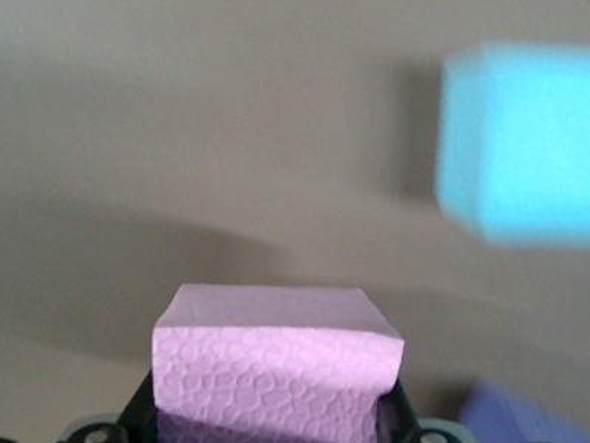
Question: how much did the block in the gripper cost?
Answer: can't tell from a photo

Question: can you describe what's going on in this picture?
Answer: a gripper at the bottom of the view has a pinkish-purple block with a bumpy textured face between its dark fingers. a bright light blue block sits at the upper right, and part of a darker bluish-purple one pokes in at the lower right. they're all over a plain greyish-beige surface with soft shadows across it.

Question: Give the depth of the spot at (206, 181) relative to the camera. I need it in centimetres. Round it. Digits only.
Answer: 25

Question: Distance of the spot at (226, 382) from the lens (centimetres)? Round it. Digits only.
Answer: 13

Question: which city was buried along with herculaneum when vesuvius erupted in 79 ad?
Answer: pompeii was buried in that eruption too.

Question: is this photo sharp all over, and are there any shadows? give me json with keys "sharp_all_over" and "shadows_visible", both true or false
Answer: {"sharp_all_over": false, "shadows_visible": true}

